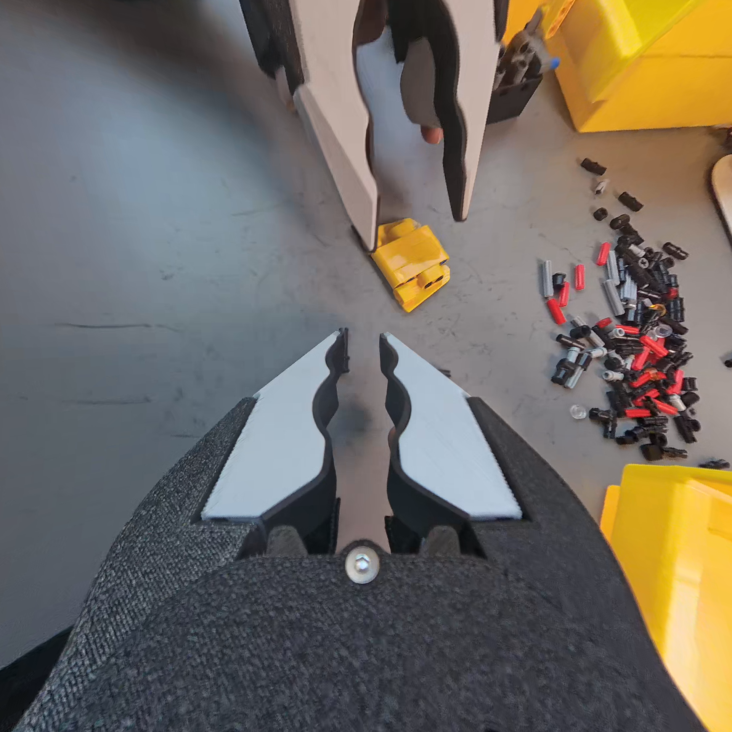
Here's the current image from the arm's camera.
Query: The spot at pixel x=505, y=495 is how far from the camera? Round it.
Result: The depth is 7 centimetres.
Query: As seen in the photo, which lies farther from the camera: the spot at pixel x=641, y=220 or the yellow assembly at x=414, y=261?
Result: The spot at pixel x=641, y=220 lies farther out.
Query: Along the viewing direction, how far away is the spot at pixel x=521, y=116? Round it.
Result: Close to 21 centimetres.
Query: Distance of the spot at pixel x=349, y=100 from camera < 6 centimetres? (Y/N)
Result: N
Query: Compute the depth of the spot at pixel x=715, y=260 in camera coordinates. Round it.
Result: The camera is 22 centimetres from the spot at pixel x=715, y=260.
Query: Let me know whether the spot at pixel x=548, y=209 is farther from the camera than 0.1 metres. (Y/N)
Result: Y
